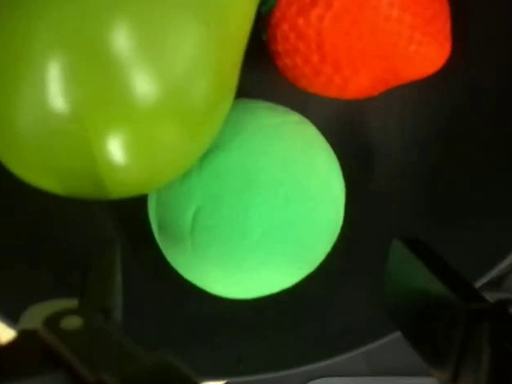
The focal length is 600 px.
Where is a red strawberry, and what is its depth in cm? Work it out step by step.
Position in the image: (358, 28)
Edges: (265, 28), (451, 28)
Apparent span = 451 - 265 = 186 px
Real span: about 4.5 cm
Depth = focal length * real span / apparent span = 600 * 4.5 / 186 = 14.5 cm
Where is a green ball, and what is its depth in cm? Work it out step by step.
Position in the image: (246, 200)
Edges: (188, 281), (321, 135)
Apparent span = sqrt((321 - 188)^2 + (281 - 135)^2) = 197 px
Real span: about 5.6 cm
Depth = focal length * real span / apparent span = 600 * 5.6 / 197 = 17.1 cm
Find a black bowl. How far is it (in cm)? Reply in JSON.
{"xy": [488, 121], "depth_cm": 17.7}
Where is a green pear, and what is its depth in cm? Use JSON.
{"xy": [106, 80], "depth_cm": 12.4}
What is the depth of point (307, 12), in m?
0.14
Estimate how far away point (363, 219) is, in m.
0.21
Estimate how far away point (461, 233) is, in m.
0.18
